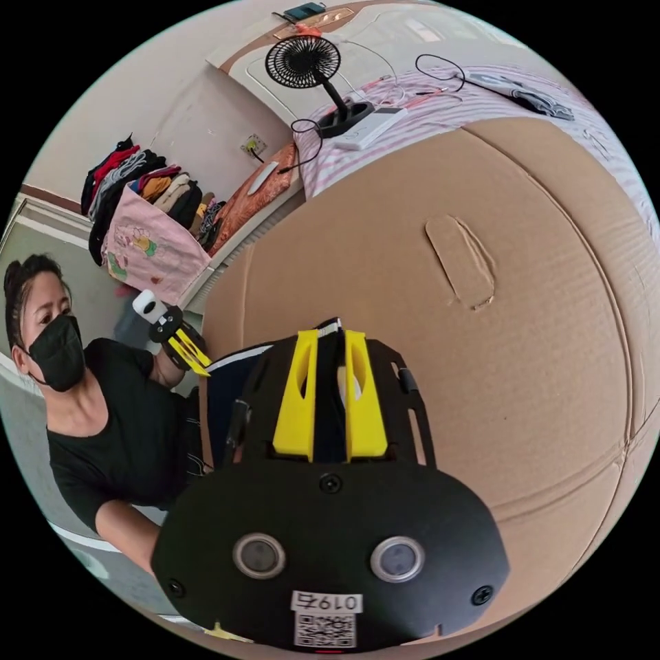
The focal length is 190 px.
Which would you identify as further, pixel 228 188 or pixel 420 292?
pixel 228 188

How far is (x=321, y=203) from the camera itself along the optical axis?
15.84 inches

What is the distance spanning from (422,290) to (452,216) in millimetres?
128

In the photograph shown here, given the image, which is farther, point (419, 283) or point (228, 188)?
point (228, 188)

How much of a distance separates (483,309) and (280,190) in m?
0.96

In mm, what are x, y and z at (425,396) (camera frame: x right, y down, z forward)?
(95, 60, 180)

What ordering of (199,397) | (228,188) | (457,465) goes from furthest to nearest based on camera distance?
(228,188)
(199,397)
(457,465)

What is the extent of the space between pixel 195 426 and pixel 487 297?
0.71 meters

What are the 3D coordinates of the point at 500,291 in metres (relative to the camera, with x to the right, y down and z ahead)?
(0.178, -0.048, 0.157)

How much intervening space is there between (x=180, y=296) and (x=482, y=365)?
1.79 meters

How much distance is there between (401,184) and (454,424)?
1.256 ft

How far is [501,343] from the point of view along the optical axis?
0.484ft

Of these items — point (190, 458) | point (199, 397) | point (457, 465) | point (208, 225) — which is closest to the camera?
point (457, 465)

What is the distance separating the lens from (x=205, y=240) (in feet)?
3.48

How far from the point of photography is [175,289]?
119.6 cm

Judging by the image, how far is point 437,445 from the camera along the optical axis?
0.16 metres

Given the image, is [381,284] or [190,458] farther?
[190,458]

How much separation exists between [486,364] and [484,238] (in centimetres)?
15.4

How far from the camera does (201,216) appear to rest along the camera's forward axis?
1172mm

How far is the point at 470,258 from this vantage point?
184 millimetres

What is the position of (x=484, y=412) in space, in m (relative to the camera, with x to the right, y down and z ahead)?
(0.143, 0.071, 0.141)

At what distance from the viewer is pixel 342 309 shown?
0.27m

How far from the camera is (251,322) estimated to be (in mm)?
409
